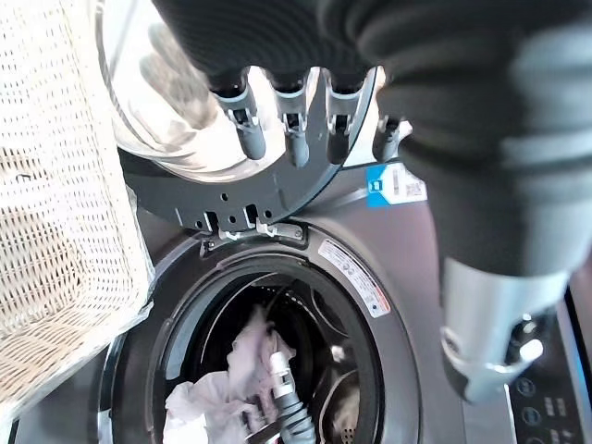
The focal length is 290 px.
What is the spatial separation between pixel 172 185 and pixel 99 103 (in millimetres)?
133

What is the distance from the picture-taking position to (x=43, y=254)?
0.989ft

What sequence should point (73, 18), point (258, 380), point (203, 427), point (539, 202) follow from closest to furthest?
point (539, 202) < point (73, 18) < point (203, 427) < point (258, 380)

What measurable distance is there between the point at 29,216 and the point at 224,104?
0.295m

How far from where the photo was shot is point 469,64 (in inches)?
1.87

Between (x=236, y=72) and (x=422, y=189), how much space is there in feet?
0.980

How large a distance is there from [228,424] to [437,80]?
1.674 ft

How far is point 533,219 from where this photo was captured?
0.057 m

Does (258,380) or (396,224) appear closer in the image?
(396,224)

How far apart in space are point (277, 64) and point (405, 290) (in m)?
0.304

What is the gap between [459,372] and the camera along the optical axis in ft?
0.293

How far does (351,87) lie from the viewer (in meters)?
0.121

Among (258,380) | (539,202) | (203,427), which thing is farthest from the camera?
(258,380)

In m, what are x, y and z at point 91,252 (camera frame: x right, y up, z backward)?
(-0.241, -0.020, -0.331)

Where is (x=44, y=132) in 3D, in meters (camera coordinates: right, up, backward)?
(-0.257, 0.102, -0.289)

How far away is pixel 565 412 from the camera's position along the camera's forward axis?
23.9 centimetres

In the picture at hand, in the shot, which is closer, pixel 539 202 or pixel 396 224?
pixel 539 202

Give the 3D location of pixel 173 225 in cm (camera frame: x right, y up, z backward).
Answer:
(-20.7, 1.6, -46.5)

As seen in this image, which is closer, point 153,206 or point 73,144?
point 73,144

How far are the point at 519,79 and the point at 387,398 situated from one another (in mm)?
341

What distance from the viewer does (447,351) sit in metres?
0.089

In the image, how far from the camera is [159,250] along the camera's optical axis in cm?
47.1

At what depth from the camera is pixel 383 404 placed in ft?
1.033
